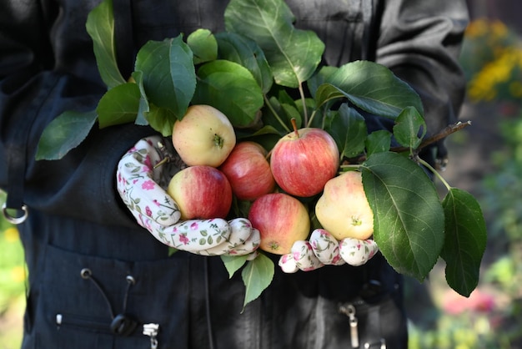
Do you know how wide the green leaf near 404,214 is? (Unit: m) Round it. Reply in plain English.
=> About 0.06 meters, judging by the image.
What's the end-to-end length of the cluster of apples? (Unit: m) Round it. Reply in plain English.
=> 0.20 meters or so.
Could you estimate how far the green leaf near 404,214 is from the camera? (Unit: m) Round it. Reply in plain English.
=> It's about 0.96 meters away.
